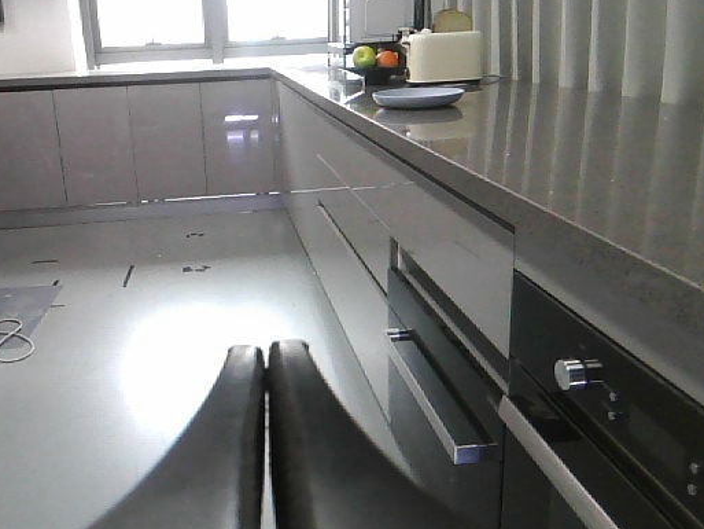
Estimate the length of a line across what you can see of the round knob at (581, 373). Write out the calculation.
Real size: about 4.3 cm
Edges: (556, 376), (598, 371)
Apparent size = sqrt((598 - 556)^2 + (376 - 371)^2) = 42 px
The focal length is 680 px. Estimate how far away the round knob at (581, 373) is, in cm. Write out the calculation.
Distance from the camera = focal length * real size / apparent size = 680 * 4.3 / 42 = 69.6 cm
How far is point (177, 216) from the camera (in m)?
4.008
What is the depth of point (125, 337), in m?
2.401
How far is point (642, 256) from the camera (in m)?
0.578
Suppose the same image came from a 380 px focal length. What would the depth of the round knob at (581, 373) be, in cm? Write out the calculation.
Distance from the camera = focal length * real size / apparent size = 380 * 4.3 / 42 = 38.9 cm
